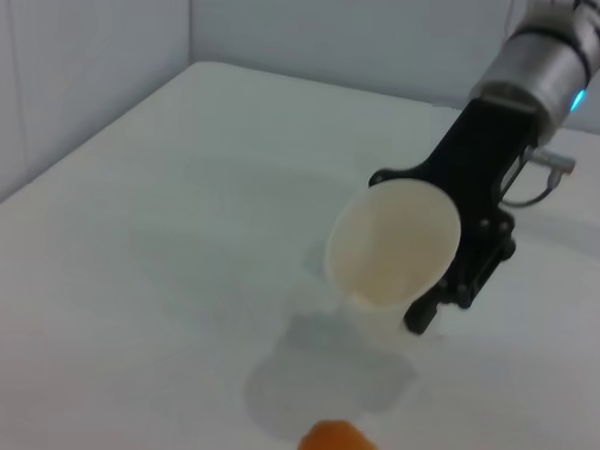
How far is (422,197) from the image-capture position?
0.360m

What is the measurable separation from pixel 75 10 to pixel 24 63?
8.4cm

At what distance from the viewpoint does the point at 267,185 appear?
67.5cm

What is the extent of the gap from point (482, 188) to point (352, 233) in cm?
7.8

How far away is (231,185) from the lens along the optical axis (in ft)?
2.183

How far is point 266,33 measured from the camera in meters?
0.893

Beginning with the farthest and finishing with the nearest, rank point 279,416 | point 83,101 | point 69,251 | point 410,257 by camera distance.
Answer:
point 83,101 > point 69,251 > point 279,416 > point 410,257

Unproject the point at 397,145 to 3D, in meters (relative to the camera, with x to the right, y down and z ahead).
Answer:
(0.106, -0.086, 0.794)

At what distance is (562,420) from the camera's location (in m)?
0.463

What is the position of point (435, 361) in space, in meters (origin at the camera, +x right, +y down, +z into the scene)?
(0.092, 0.093, 0.494)

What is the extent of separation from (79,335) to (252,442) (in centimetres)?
13.9

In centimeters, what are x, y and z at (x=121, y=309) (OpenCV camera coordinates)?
(-12.3, 5.8, 49.4)

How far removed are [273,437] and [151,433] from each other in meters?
0.070

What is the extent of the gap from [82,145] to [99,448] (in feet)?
1.235

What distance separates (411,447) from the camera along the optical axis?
0.425 metres

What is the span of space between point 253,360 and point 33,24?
12.96 inches

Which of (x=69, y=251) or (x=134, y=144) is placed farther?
(x=134, y=144)

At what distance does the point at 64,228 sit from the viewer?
1.865 feet

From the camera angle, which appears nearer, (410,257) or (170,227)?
(410,257)

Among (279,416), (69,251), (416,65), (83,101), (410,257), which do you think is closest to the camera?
(410,257)

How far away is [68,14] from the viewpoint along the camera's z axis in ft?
2.061

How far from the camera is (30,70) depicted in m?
0.591

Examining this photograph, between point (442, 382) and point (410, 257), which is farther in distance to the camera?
point (442, 382)
